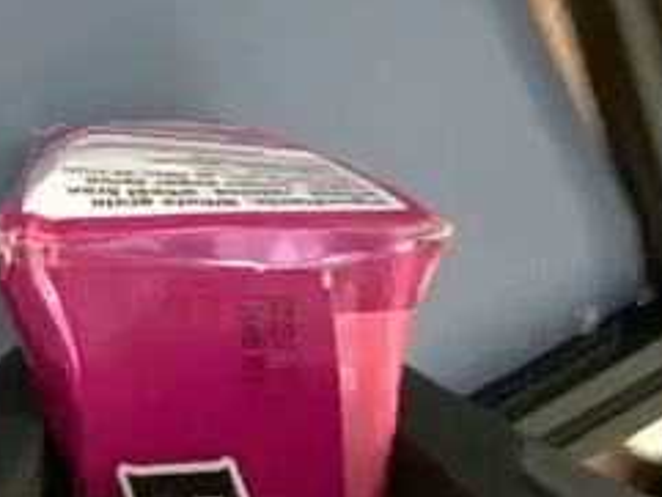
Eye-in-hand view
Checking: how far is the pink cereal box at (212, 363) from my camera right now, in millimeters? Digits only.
76
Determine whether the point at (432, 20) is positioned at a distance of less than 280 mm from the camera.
Yep
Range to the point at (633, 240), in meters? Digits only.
0.257
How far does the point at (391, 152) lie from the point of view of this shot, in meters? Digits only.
0.225
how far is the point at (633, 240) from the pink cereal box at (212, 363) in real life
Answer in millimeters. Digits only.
200
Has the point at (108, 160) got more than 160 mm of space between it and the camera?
Nope
